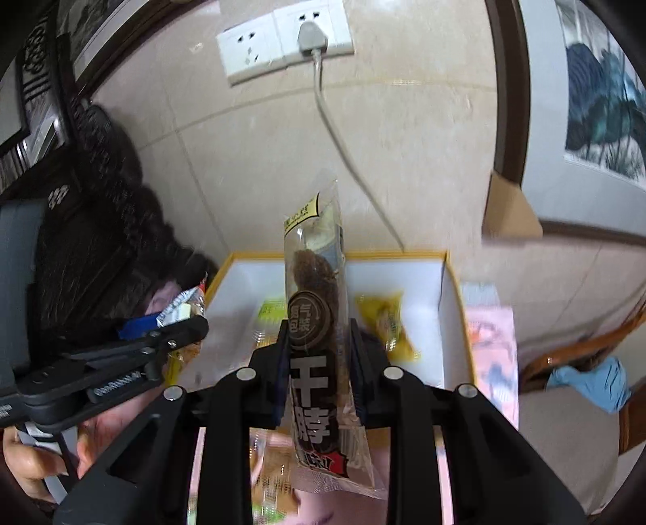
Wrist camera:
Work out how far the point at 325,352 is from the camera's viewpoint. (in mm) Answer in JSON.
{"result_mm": 103}
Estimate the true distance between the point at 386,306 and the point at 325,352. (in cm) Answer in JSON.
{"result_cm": 25.5}
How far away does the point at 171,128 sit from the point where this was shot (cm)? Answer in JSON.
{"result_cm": 32.1}
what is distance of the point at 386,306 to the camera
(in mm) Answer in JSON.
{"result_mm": 340}
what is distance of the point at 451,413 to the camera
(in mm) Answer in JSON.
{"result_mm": 61}
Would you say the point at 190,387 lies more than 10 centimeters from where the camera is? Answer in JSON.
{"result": true}
